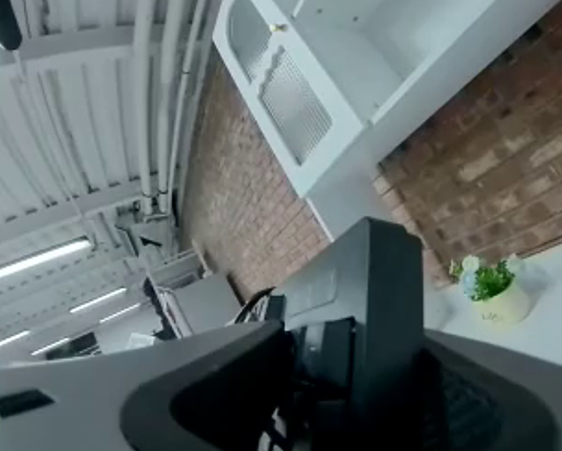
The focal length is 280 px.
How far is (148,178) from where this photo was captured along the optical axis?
251.9cm

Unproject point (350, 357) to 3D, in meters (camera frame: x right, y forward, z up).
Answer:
(0.019, 0.076, -0.039)

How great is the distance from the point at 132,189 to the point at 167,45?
208.9 cm

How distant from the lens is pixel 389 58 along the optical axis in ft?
1.947

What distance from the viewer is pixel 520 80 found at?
415 millimetres

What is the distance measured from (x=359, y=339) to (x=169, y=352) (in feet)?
0.175

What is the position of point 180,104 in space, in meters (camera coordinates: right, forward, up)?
(-0.728, 1.849, 0.818)

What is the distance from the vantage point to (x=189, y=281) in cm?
310.7

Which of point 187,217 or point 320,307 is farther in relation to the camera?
point 187,217

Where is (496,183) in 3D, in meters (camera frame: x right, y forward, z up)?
(0.531, 0.559, 0.093)

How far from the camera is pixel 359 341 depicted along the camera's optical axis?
76mm

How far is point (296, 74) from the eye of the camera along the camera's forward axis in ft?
1.931

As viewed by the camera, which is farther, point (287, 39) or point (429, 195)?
point (429, 195)

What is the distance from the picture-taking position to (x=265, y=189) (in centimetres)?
155.5

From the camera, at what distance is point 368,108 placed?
48.8cm

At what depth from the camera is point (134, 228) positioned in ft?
11.599

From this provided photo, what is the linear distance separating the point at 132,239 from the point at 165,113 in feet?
7.901

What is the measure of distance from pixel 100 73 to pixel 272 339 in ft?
7.478

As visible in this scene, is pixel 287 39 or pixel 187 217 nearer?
pixel 287 39

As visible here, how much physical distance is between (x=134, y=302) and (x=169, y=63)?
4444mm

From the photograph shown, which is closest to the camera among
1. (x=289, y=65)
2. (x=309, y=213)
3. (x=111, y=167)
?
(x=289, y=65)

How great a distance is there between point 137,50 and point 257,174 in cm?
95.8

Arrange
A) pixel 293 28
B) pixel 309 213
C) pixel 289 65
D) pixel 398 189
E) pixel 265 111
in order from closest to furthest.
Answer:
pixel 293 28, pixel 289 65, pixel 265 111, pixel 398 189, pixel 309 213
